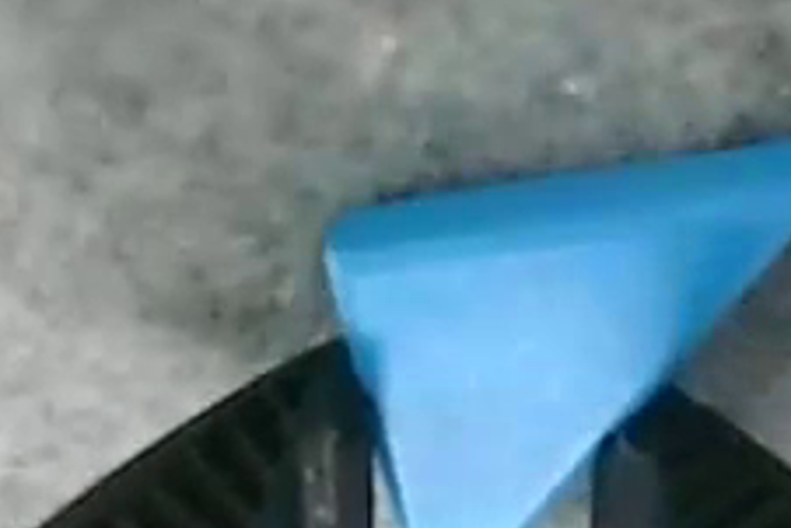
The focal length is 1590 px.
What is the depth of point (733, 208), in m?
0.101
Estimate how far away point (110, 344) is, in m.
0.115
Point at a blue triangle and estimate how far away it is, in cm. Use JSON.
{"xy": [551, 330], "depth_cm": 10.4}
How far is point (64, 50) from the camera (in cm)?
10.4
